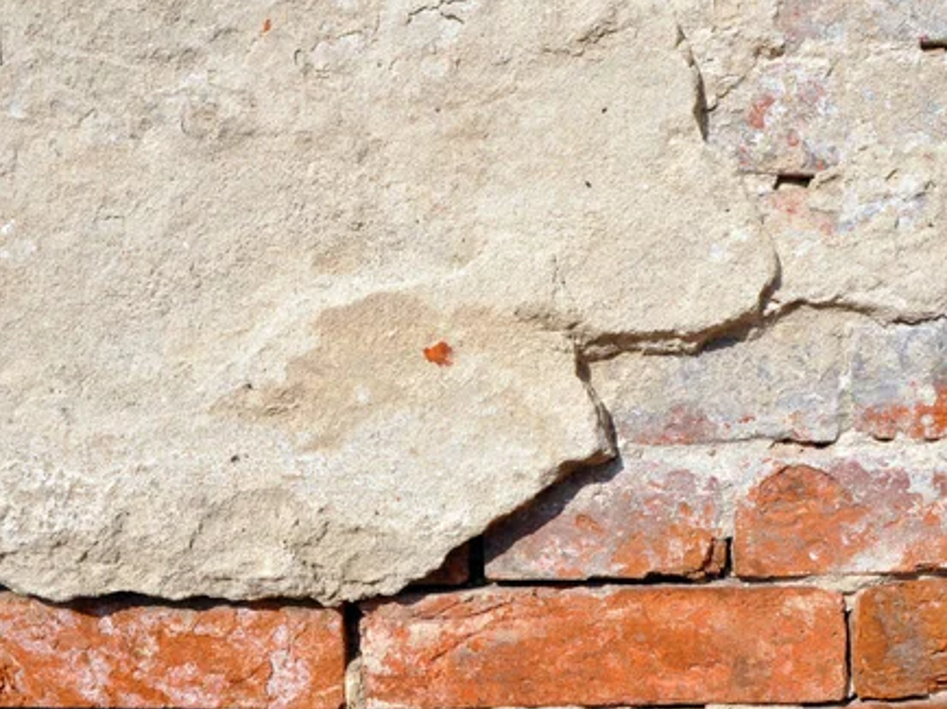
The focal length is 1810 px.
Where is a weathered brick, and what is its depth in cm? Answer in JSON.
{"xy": [607, 649], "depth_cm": 94.2}
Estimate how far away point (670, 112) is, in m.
0.92
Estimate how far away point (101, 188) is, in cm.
93.1
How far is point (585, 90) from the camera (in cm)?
92.0
